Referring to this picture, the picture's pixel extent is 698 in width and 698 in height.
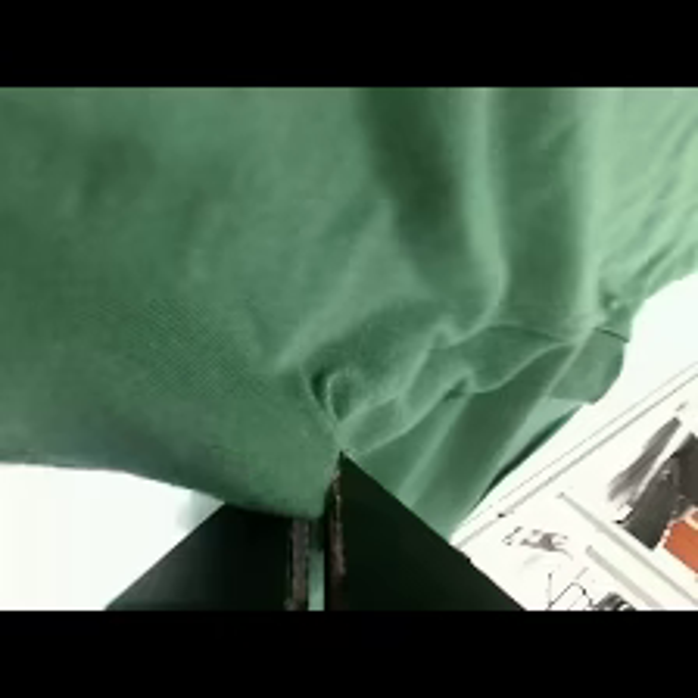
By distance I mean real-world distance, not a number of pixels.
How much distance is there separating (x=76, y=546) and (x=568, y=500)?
0.30 meters

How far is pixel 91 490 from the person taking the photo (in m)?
0.15

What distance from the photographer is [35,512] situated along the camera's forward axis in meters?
0.15

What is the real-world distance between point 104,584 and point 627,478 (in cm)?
49.3

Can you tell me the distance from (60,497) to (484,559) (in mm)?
289

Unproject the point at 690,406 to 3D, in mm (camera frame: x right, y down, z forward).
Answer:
(256, 32, 525)

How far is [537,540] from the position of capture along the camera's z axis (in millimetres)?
386

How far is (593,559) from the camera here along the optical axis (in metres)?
0.38

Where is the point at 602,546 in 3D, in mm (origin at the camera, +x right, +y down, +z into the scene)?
(143, 96, 384)

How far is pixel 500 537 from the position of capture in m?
0.38

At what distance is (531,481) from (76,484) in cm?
29.2

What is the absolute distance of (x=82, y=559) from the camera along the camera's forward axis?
0.17 m

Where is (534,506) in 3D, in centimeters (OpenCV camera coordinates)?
(10.8, 7.5, 38.8)

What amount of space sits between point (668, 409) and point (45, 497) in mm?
467

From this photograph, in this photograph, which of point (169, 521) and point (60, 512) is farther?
point (169, 521)

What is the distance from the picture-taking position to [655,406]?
48.7cm

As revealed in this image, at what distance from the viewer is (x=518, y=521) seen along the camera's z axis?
0.38m

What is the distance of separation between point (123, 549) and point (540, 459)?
0.26 metres

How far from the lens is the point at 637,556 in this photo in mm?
379
